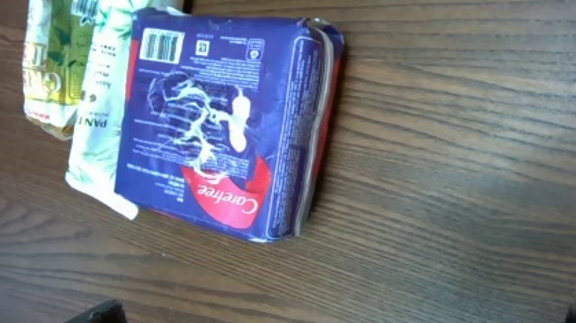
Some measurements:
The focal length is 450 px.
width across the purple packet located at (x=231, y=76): 4.8 in
